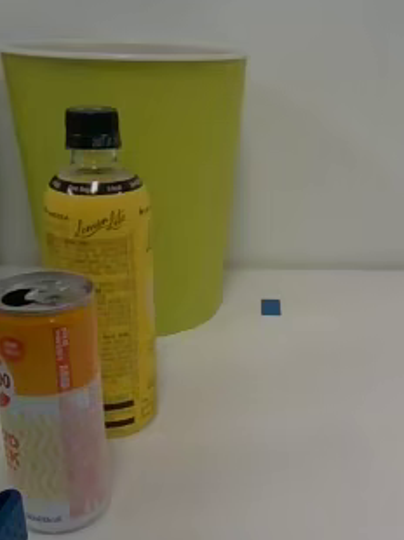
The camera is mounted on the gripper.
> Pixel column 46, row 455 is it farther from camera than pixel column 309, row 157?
Nope.
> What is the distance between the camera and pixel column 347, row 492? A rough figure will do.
Roughly 40 centimetres.
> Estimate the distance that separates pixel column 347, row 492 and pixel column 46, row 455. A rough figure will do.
Roughly 18 centimetres.
